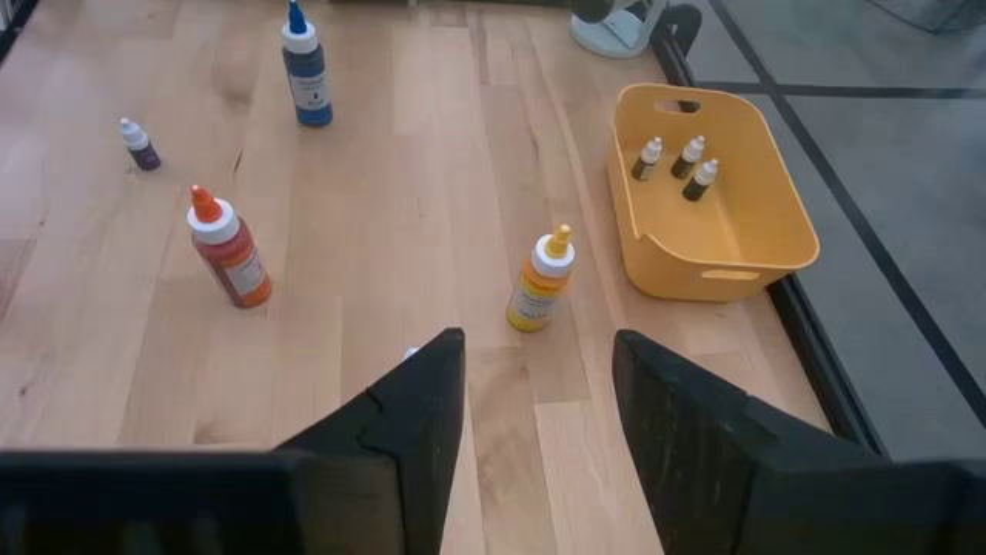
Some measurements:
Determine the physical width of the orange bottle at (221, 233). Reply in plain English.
That'd be about 3.3 cm.
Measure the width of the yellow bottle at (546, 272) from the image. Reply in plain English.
About 3.1 cm across.
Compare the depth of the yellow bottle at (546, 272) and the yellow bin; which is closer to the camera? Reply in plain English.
The yellow bottle is the nearer one.
